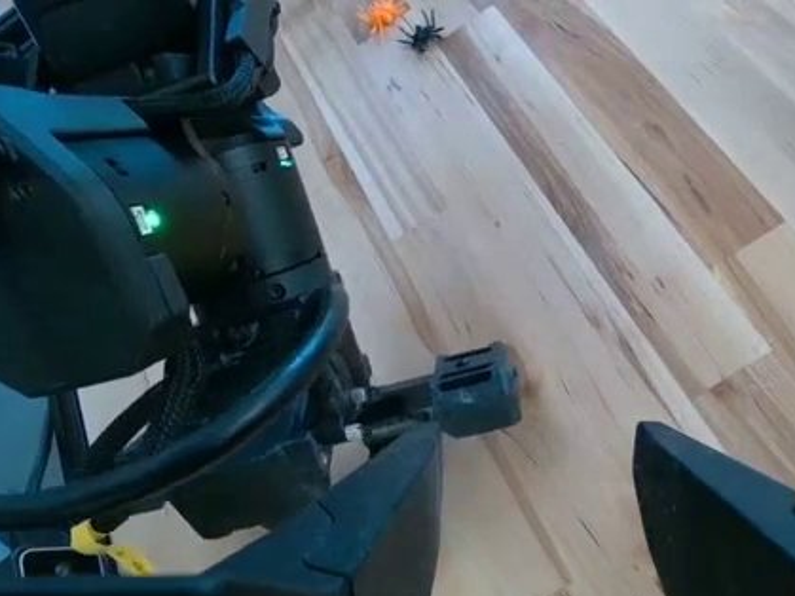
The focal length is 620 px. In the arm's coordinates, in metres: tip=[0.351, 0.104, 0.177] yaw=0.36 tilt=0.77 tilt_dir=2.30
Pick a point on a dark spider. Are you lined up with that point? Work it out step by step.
Dark spider: at (425, 35)
Where the gripper would land if it went straight down: (648, 516)
Offset right in the picture ≈ -0.115 m
Offset up in the picture ≈ 0.306 m
Picture right, in the arm's axes = (cos(yaw), sin(yaw)) = (cos(0.36), sin(0.36)) = (0.936, 0.352)
Picture up, in the arm's axes = (-sin(yaw), cos(yaw)) = (-0.352, 0.936)
Move = offset right × picture right + offset up × picture up = -0.115 × (0.936, 0.352) + 0.306 × (-0.352, 0.936) = (-0.215, 0.246) m
Target = tip + move = (0.351, 0.104) + (-0.215, 0.246) = (0.136, 0.350) m
Distance to move = √((-0.215)² + 0.246²) = 0.327 m
Lined up (within 0.02 m)? 0.327 ≥ 0.02, so no
